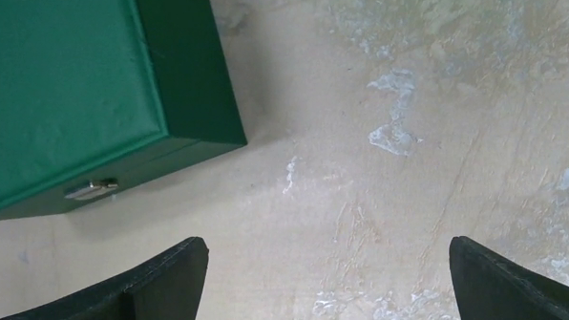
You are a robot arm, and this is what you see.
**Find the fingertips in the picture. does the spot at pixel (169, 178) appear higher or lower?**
higher

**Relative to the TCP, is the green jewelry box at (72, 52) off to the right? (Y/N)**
N

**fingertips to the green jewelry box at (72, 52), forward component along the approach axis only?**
16.5 centimetres

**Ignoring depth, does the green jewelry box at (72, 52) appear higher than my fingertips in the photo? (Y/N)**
Y

